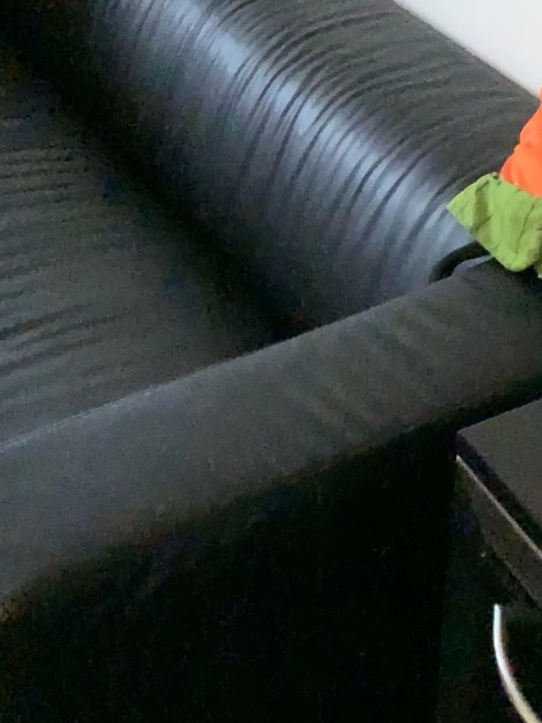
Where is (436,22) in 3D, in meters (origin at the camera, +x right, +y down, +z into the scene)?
(0.23, -0.47, 1.74)

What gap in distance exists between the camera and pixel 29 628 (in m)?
1.02

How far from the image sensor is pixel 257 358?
123cm

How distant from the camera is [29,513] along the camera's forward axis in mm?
1059

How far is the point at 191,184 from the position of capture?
72.0 inches

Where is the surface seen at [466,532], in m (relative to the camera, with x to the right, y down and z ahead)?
(0.14, 0.12, 0.91)

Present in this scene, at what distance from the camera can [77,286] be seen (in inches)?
66.7

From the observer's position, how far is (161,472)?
3.58 feet

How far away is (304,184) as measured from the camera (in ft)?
5.26

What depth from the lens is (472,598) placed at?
87 cm

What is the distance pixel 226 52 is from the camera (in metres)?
1.75

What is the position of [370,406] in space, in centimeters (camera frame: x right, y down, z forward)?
(9, 4, 114)
